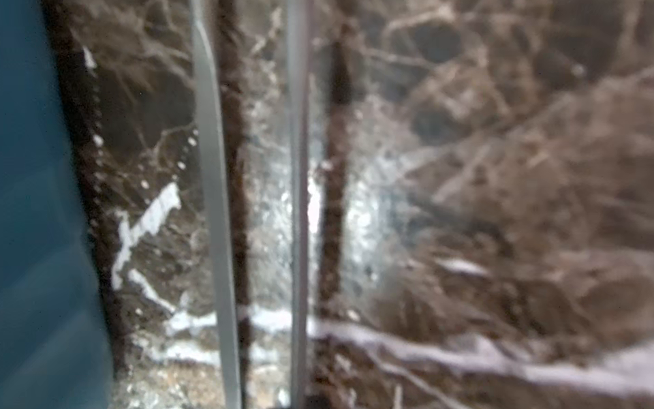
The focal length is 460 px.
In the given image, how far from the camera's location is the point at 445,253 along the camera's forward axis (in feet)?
0.24

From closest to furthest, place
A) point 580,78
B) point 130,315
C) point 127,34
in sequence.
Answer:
1. point 580,78
2. point 127,34
3. point 130,315

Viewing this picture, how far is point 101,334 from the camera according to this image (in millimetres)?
106

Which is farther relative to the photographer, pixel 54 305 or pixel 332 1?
pixel 54 305

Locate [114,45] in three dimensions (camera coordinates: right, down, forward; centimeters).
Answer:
(-4.0, -2.8, 8.0)

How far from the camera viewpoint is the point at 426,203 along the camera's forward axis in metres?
0.07

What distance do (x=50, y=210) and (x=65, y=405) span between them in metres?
0.04

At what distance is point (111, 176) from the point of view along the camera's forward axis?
0.09m

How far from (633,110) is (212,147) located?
5.9cm

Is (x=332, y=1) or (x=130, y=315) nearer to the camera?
(x=332, y=1)

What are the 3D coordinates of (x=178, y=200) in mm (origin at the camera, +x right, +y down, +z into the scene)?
(-30, -1, 90)

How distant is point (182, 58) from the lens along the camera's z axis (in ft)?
0.25

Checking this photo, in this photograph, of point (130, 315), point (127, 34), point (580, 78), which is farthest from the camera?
point (130, 315)

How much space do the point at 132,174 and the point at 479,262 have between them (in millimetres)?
67

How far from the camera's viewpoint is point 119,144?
0.293 ft

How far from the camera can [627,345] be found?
7.0 centimetres

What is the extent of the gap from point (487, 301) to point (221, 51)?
56mm

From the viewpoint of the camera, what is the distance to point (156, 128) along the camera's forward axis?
0.08 metres

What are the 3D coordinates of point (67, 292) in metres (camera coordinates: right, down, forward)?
(-0.054, 0.017, 0.091)

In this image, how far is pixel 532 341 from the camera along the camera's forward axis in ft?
0.25

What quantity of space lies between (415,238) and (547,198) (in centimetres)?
1.9
